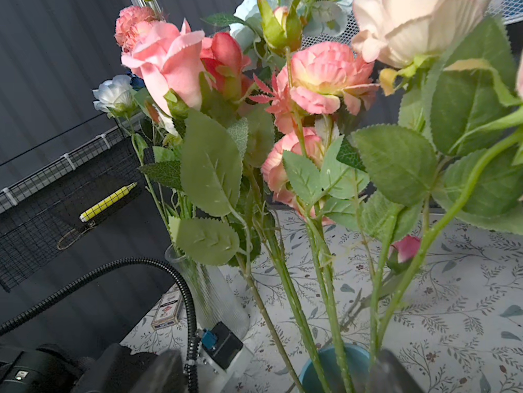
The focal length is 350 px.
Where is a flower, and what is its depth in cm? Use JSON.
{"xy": [420, 11], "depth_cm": 17.7}
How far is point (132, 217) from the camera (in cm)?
87.2
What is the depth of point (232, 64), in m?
0.288
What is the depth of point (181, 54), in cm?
21.4
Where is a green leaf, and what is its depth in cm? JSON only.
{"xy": [396, 150], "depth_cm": 16.9}
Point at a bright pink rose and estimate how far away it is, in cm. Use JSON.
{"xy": [162, 60], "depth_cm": 21.9}
